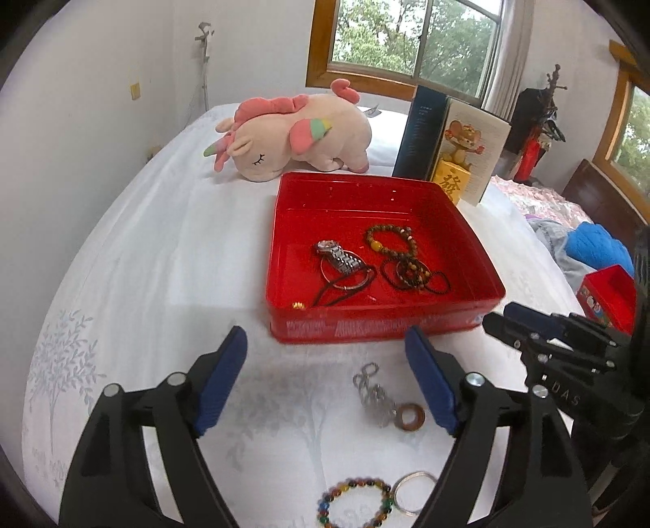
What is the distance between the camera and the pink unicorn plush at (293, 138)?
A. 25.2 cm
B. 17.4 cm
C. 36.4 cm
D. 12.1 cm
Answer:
C.
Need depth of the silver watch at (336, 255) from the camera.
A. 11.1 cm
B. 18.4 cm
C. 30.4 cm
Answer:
C.
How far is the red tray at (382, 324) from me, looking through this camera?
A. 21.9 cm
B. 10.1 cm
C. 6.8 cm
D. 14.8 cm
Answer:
A.
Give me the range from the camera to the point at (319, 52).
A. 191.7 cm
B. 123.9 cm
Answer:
B.
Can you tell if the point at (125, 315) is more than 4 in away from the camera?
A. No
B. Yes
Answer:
B.
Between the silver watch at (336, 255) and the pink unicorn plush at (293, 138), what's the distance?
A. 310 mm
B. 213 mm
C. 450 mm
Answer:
B.
